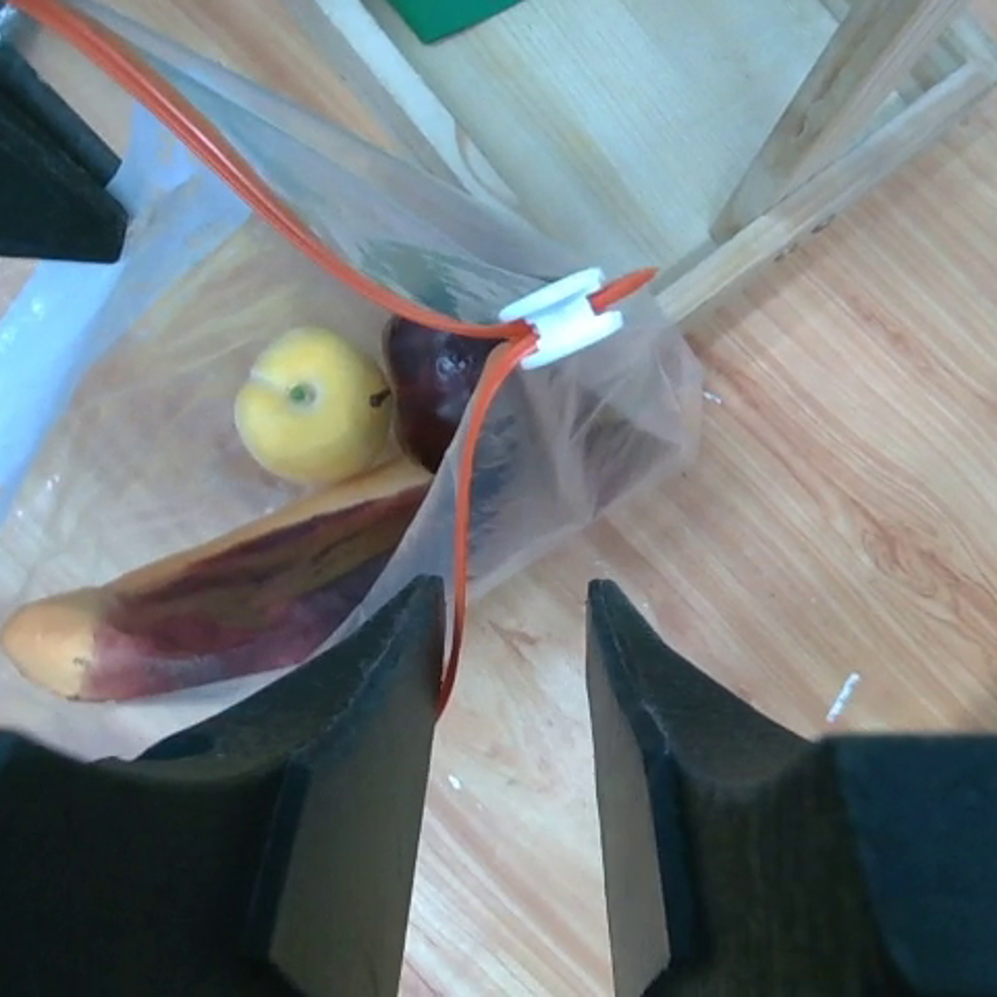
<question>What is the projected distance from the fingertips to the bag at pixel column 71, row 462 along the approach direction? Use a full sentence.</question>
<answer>Moving straight along its axis, the tool tip reaches the level of the bag at pixel column 71, row 462 after 17.0 cm.</answer>
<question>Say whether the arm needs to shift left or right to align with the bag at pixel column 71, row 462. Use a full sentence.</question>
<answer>The bag at pixel column 71, row 462 lies to the gripper's left.</answer>
